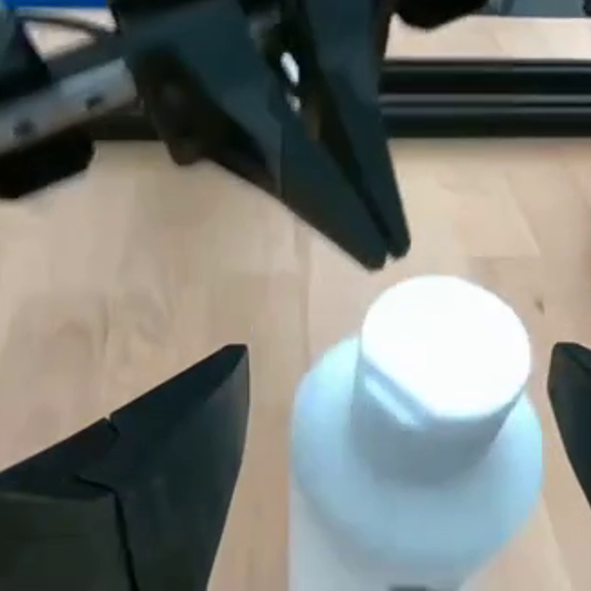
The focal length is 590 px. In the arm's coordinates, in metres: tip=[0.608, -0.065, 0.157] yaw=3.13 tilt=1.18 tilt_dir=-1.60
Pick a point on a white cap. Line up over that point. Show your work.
White cap: at (442, 359)
Where the gripper would land: (397, 365)
Offset right in the image ≈ 0.004 m
Offset up in the image ≈ -0.012 m
Image right, in the arm's axes = (cos(yaw), sin(yaw)) = (cos(3.13), sin(3.13)) = (-1.000, 0.012)
Image up, in the arm's axes = (-sin(yaw), cos(yaw)) = (-0.012, -1.000)
Move = offset right × image right + offset up × image up = 0.004 × (-1.000, 0.012) + (-0.012) × (-0.012, -1.000) = (-0.004, 0.012) m
Goal = tip + move = (0.608, -0.065) + (-0.004, 0.012) = (0.604, -0.053) m
Length of the move = √((-0.004)² + 0.012²) = 0.013 m
Lined up before the move (within 0.02 m)? 0.013 < 0.02, so yes
